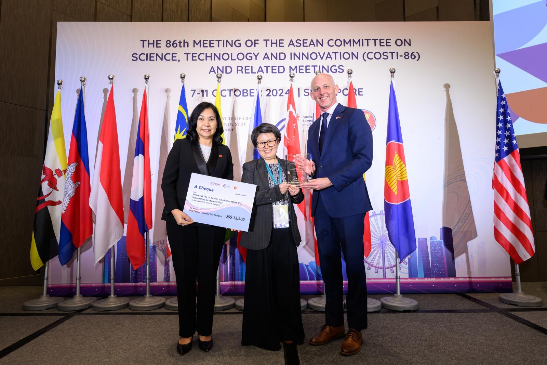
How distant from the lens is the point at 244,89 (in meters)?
3.92

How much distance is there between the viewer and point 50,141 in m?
3.44

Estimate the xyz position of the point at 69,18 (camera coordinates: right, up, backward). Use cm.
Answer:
(-273, 220, -438)

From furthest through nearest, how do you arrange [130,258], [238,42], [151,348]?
[238,42] → [130,258] → [151,348]

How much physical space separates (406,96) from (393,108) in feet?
2.17

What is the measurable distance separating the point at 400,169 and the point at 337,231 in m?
1.48

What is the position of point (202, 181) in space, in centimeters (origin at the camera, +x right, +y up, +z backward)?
(-44, 1, -204)

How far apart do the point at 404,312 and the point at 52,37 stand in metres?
5.34

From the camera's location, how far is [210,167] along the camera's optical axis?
2.24 m

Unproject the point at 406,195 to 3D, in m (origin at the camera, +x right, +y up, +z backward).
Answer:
(1.34, -0.13, -3.31)

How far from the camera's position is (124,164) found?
3.83 metres

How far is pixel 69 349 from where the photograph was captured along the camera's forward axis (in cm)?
223

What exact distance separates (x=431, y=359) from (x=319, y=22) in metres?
3.64

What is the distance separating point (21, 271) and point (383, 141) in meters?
4.75

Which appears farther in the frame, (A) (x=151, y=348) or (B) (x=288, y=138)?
(B) (x=288, y=138)

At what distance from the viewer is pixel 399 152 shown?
11.1 feet

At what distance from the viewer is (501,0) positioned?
3.79 meters

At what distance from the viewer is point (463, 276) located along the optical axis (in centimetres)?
378

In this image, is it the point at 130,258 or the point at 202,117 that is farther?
the point at 130,258

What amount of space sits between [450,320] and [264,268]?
1.78 metres

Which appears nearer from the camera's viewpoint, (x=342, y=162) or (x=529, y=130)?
(x=342, y=162)

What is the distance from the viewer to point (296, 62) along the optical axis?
396 cm

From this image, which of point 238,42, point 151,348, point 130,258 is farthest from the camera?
point 238,42
